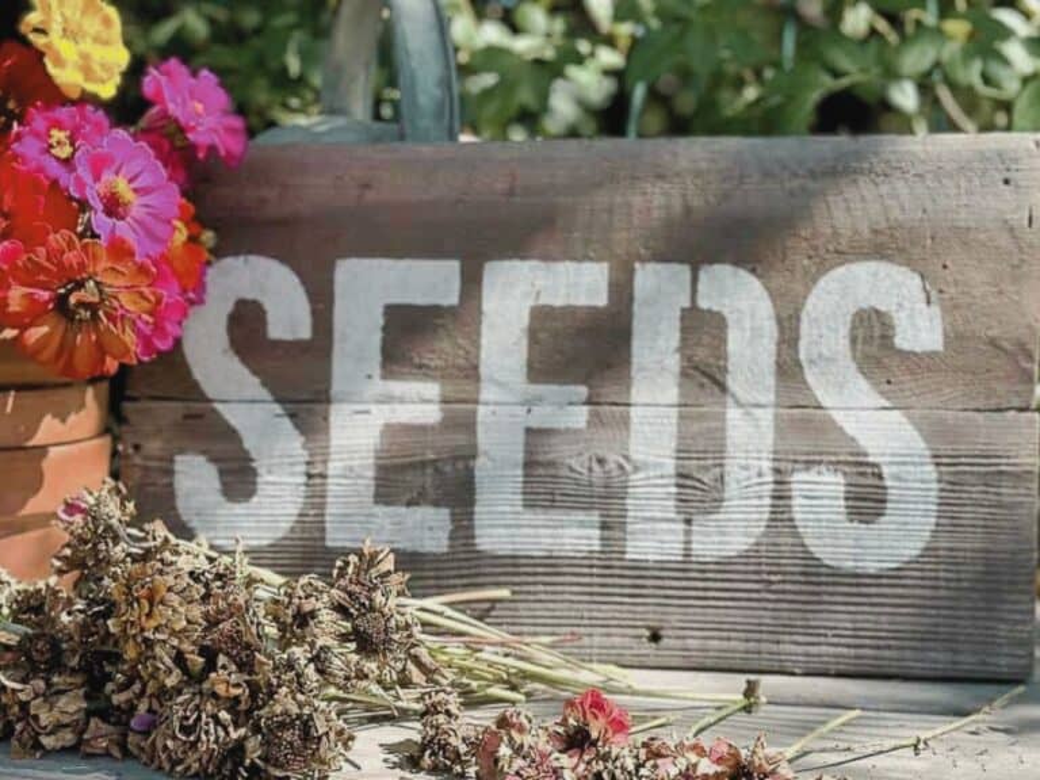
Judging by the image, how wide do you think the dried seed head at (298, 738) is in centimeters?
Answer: 4.0 centimeters
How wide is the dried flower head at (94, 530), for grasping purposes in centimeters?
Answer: About 4.3 centimeters.
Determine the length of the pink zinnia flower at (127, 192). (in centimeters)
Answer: It measures roughly 5.6 centimeters.
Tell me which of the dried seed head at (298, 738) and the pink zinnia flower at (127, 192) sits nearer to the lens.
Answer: The dried seed head is closer to the camera.
